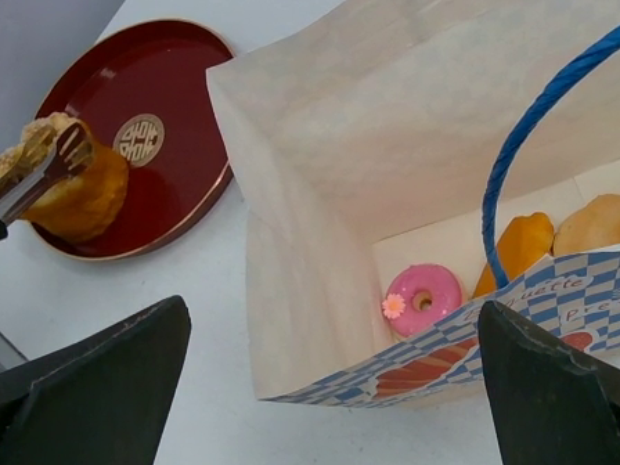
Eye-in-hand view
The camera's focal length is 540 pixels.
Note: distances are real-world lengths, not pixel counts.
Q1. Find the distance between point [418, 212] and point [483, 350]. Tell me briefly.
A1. Around 315 millimeters, point to point.

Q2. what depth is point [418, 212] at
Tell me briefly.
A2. About 450 millimeters from the camera.

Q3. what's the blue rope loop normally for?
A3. Carrying the bag.

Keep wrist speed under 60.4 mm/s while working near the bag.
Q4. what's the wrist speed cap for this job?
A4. 60.4 mm/s

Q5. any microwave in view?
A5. No, no microwave.

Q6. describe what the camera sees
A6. An open printed bag with a blue handle holds a pink donut and other bread-like items, next to a dark red plate with a bun and a metal utensil over it.

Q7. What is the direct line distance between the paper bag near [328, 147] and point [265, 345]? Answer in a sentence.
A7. I get 155 millimeters.

